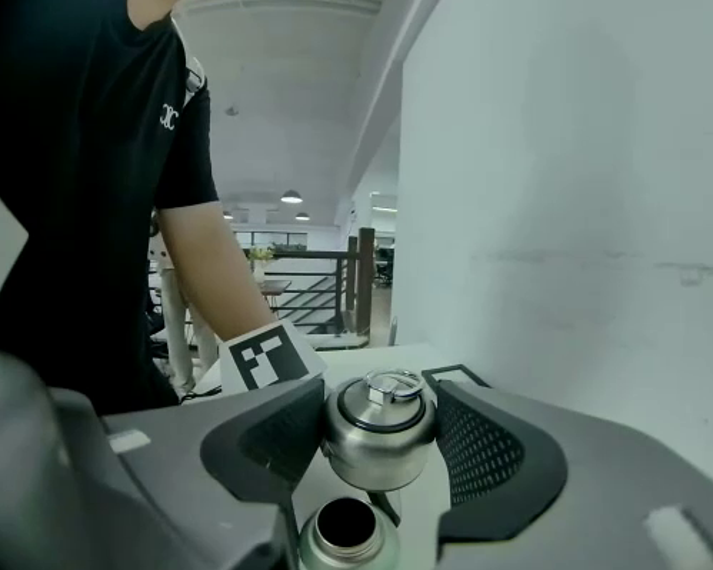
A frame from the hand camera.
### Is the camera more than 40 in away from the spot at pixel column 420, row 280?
No.

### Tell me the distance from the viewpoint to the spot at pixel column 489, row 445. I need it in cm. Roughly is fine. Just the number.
5

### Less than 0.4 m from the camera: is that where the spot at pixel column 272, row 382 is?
Yes.

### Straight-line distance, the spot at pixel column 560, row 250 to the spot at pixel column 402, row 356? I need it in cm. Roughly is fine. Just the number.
43

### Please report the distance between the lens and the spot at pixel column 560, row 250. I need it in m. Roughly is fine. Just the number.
0.23

